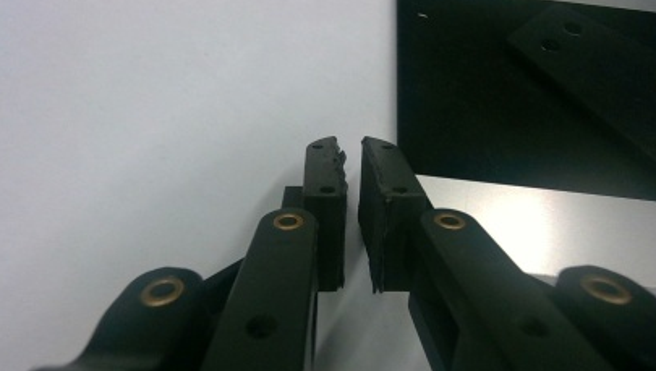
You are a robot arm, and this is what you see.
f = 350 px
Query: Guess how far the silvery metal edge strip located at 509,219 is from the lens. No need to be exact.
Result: About 105 mm.
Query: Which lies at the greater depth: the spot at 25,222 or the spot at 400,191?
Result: That's the spot at 25,222.
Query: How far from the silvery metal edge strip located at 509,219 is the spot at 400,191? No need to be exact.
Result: It comes to 49 mm.
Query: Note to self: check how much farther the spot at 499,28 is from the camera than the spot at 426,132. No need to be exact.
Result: Looks like 28 mm.
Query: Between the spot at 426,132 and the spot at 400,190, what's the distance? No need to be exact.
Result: About 49 mm, straight-line.
